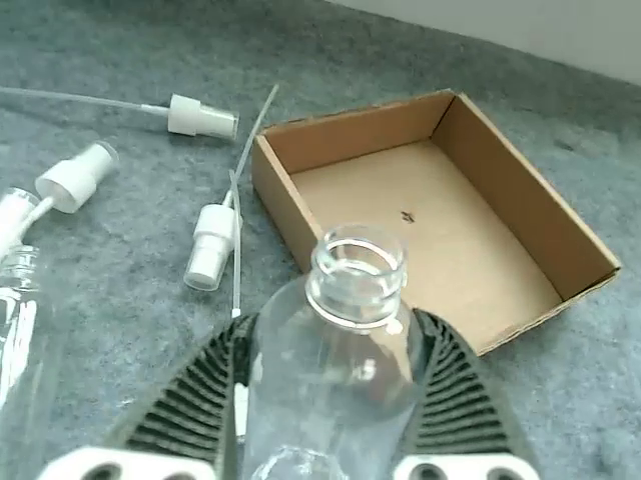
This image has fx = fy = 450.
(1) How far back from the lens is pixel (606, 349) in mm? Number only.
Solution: 271
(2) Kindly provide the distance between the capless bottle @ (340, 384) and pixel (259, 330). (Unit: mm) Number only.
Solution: 25
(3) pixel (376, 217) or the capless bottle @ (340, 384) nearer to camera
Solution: capless bottle @ (340, 384)
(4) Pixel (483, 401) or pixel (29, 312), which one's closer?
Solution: pixel (483, 401)
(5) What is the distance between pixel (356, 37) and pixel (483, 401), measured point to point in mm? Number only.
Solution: 376
